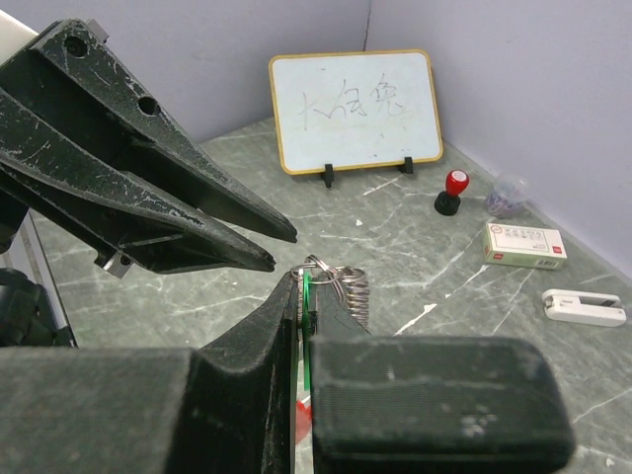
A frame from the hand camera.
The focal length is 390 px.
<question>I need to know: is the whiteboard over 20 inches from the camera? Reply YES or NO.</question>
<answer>YES</answer>
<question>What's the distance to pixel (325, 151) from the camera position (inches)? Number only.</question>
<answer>26.7</answer>
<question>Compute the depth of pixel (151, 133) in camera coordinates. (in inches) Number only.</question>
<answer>6.3</answer>
